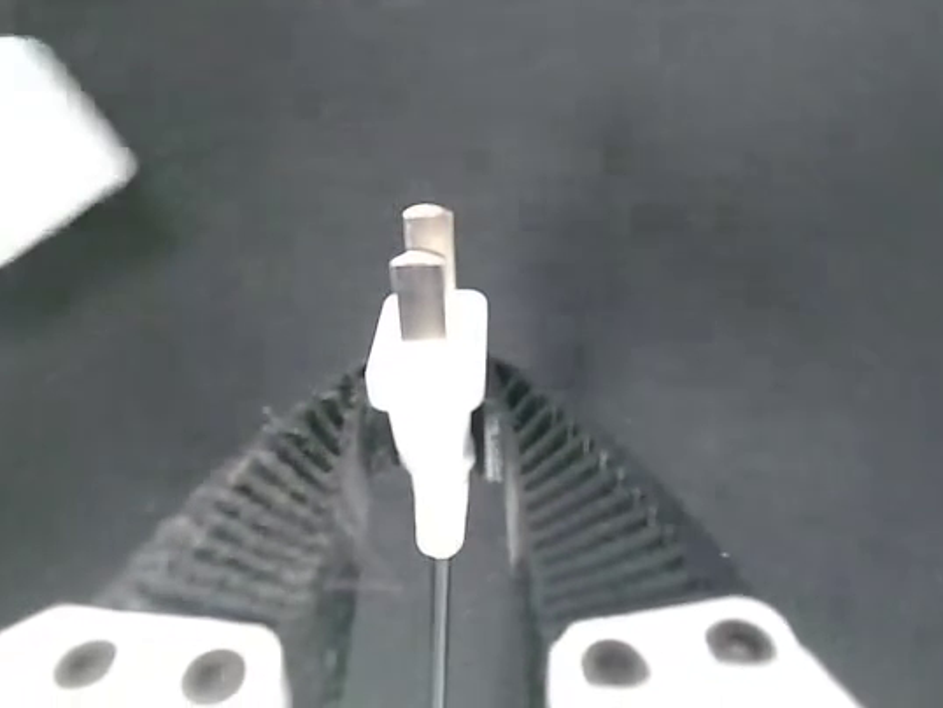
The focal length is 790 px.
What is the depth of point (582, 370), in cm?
15.6
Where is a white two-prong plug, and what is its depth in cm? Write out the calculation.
Location: (426, 367)
Edges: (366, 378), (483, 384)
Apparent span = sqrt((483 - 366)^2 + (384 - 378)^2) = 117 px
Real span: about 1.7 cm
Distance = focal length * real span / apparent span = 790 * 1.7 / 117 = 11.5 cm
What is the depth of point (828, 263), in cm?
14.9
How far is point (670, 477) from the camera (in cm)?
16.1
